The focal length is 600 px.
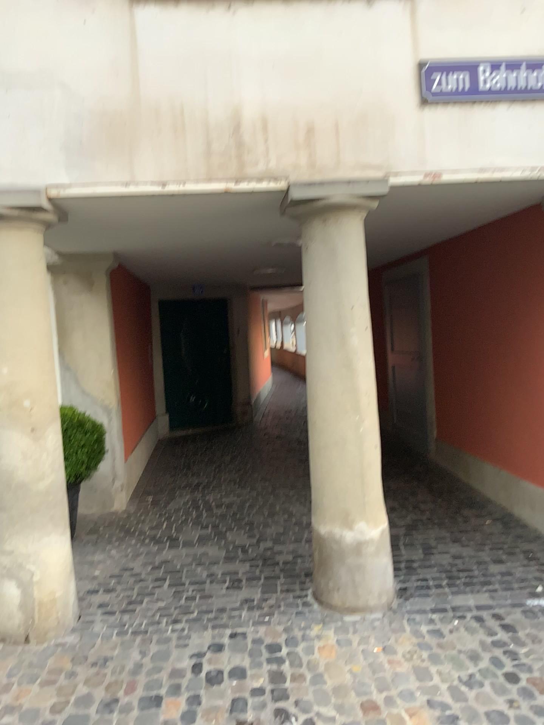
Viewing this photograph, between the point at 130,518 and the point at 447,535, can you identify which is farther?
the point at 130,518

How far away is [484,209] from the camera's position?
4242 millimetres

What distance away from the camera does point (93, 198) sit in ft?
9.97

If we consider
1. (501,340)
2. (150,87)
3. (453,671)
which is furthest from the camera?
(501,340)

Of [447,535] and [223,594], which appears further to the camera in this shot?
[447,535]

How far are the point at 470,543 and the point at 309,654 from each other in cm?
164

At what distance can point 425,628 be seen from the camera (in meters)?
2.96

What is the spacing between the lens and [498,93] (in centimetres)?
312

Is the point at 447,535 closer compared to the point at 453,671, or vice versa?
the point at 453,671

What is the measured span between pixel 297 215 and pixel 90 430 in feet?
7.74

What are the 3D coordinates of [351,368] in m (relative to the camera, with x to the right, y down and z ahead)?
(0.41, 0.04, 3.17)

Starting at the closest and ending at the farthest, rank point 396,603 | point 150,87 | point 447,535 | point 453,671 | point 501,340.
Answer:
point 453,671 → point 150,87 → point 396,603 → point 447,535 → point 501,340

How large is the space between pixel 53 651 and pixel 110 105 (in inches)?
105

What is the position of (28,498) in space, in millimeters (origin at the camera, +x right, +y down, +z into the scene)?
(-1220, 688, 3014)

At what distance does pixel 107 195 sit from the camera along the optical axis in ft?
9.74

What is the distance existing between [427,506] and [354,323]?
85.8 inches

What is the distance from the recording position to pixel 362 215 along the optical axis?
324 cm

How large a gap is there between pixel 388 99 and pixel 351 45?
325mm

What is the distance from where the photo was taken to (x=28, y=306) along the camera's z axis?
3018mm

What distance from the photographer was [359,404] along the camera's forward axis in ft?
10.5

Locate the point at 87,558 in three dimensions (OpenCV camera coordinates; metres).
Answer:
(-1.23, 1.31, 4.01)

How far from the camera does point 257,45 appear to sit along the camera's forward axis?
3018mm

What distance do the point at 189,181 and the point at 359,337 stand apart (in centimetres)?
118
